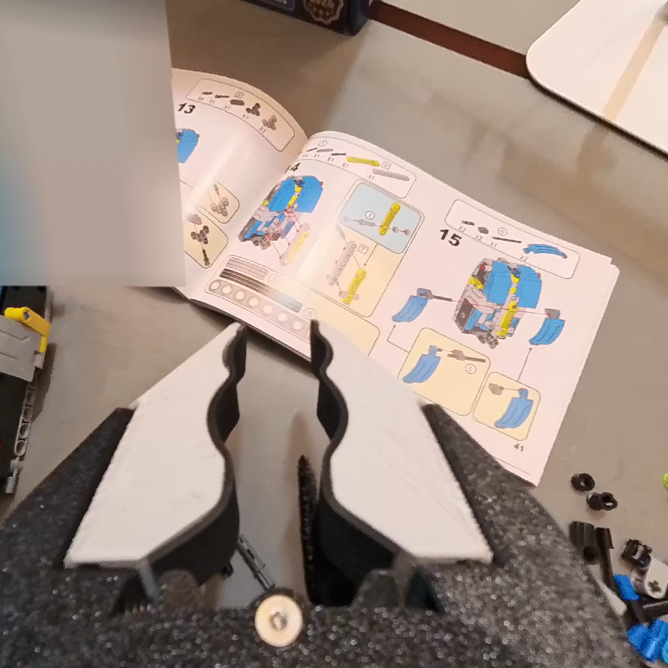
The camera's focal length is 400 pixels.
Q: From the camera, how far is the spot at pixel (315,383) in m? Leave out the unit.
A: 0.193
Q: From where the camera is, is the open instruction booklet near (400,272) the more distant one compared to the small dark pin near (252,554)? Return a boolean.
A: true
Q: Which would the camera see as farther away: the spot at pixel (138,361) or the white stand near (655,62)?
A: white stand near (655,62)
Q: How far does the camera sit from the spot at pixel (227,587) in m? Leave out the unit.
A: 0.153
Q: camera to the spot at pixel (232,265) distance pls
Give it in m. Leave out the unit.
A: 0.205
Q: What's the camera's distance to the spot at pixel (489,535) in m? Leave out the unit.
A: 0.067
Q: I want the one farther from the camera, the spot at pixel (116,566) or the spot at pixel (296,228).
A: spot at pixel (296,228)
Q: Tell me how far it is between the small dark pin near (252,554) and the white stand near (655,62). Give it in m. Leave out the unit.
A: 0.374
